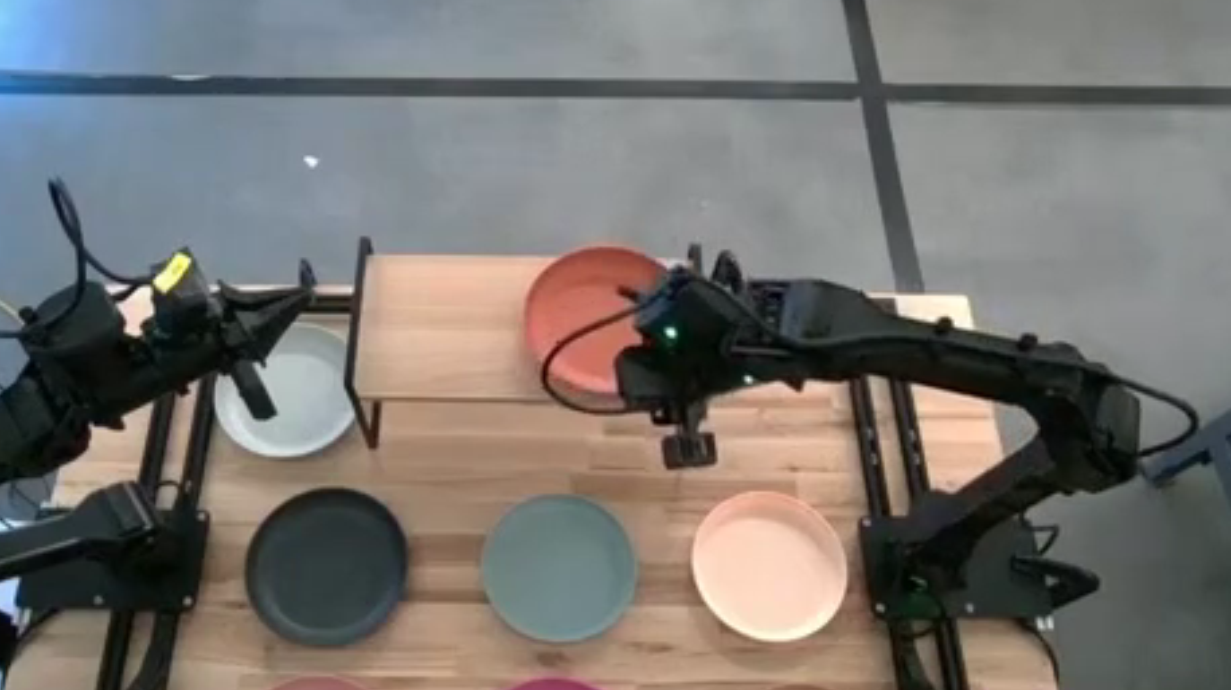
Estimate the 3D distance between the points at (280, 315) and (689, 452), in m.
0.402
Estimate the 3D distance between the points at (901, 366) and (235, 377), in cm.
54.5
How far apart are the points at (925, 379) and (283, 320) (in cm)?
55.5
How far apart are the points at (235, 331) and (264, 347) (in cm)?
4.0
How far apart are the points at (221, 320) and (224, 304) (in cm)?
1.6
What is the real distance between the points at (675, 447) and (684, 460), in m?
0.015
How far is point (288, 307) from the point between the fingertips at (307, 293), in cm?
2.7
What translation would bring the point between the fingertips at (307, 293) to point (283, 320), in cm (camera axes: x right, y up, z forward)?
-2.0, -2.7, -1.2
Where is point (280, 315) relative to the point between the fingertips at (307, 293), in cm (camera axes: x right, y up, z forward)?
-2.0, -2.3, -2.0
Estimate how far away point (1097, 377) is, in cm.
69.1
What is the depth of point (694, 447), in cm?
81.8
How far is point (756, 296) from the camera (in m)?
0.708
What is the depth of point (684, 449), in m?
0.812
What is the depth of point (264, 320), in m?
0.773
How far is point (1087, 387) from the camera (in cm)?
69.4
